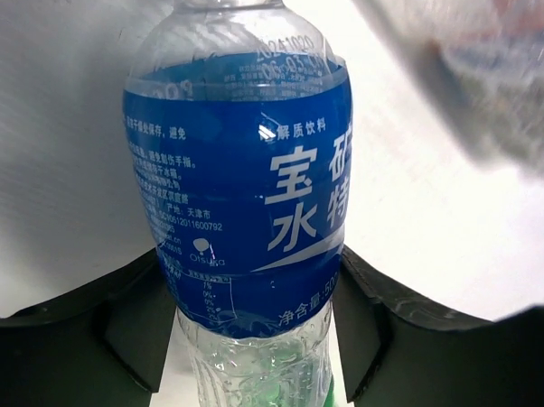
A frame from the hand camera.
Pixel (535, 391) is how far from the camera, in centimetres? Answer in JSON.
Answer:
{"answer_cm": 4}
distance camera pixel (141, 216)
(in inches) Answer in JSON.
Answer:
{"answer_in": 6}
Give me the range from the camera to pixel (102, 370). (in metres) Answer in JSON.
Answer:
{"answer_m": 0.08}
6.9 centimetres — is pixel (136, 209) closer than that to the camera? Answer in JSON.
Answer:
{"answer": false}
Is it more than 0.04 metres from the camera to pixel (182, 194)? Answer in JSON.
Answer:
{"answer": true}
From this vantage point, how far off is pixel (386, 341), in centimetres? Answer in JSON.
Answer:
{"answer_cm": 8}
